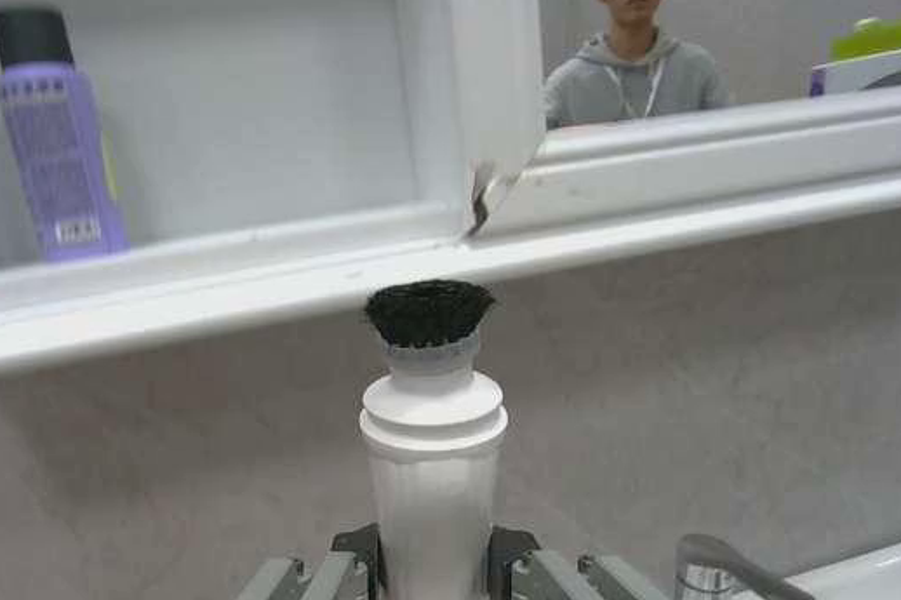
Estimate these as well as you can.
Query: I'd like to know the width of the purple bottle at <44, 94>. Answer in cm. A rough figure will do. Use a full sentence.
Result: To grasp the purple bottle at <44, 94>, the gripper must open about 4 cm.
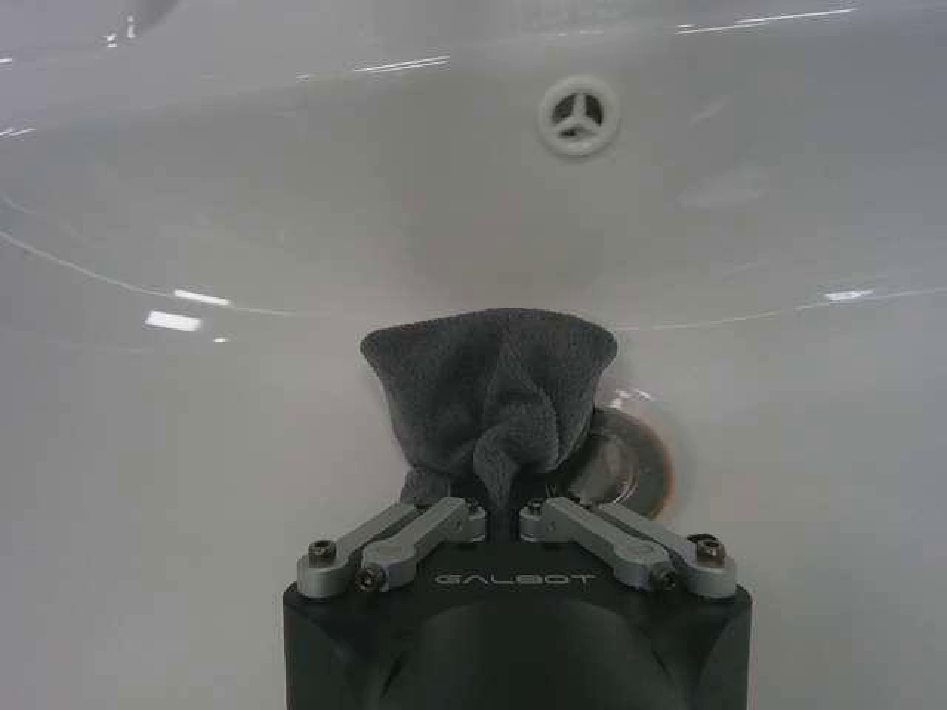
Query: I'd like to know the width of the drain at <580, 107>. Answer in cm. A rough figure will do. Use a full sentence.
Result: To grasp the drain at <580, 107>, the gripper must open about 3 cm.
